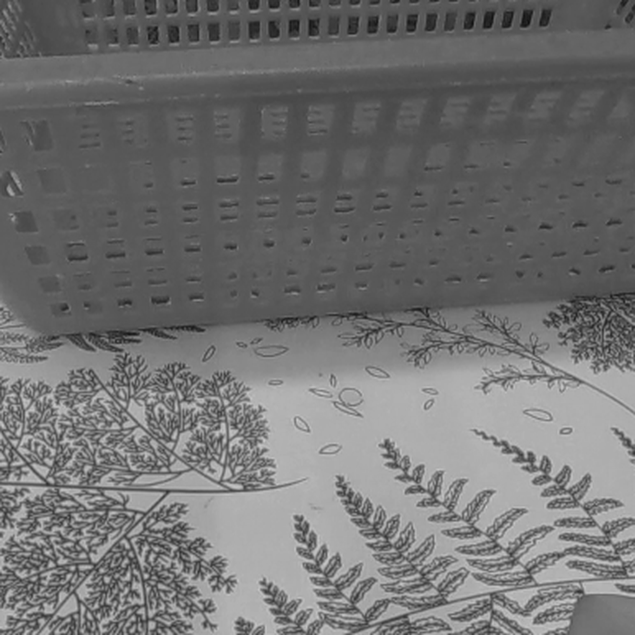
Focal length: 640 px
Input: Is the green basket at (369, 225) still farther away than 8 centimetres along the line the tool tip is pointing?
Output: Yes
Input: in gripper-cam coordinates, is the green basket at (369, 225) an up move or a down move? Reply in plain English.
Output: It has to go up to point at the green basket at (369, 225).
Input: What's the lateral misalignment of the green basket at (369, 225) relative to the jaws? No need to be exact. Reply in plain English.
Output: Should be 4 centimetres to the right.
